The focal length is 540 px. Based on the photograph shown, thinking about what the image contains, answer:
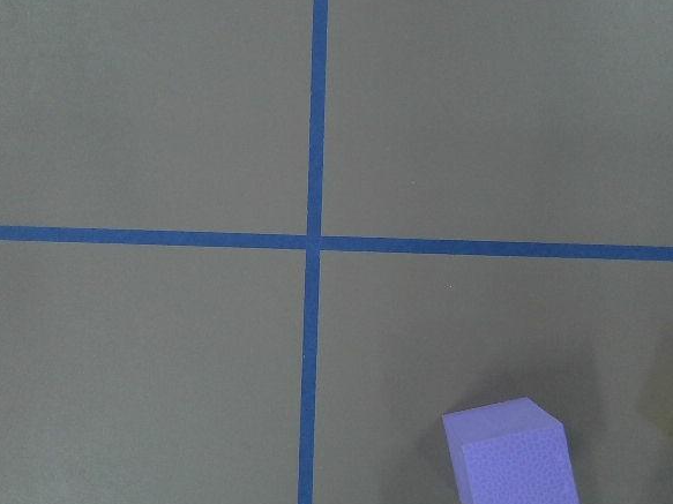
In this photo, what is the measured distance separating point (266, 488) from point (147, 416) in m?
0.097

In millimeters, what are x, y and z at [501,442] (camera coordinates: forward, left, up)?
(313, -96, -111)

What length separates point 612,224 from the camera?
1.214 ft

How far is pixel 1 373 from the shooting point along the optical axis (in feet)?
1.235

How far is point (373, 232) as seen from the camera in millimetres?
372

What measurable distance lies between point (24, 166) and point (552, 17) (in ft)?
1.246

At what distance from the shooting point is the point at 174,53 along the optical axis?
1.213ft

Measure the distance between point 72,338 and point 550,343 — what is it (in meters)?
0.333

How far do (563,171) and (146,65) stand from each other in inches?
11.75

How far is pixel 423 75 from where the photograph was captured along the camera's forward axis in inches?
14.53

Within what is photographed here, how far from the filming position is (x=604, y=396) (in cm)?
37.3

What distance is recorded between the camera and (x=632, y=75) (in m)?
0.368

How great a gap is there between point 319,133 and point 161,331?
0.176 m

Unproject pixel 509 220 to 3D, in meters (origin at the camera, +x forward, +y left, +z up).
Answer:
(0.371, -0.120, 0.022)

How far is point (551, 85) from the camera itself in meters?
0.369

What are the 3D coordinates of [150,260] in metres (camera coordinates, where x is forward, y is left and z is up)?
(0.373, 0.129, -0.006)

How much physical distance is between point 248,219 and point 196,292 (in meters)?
0.062

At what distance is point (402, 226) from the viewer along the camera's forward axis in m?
0.371
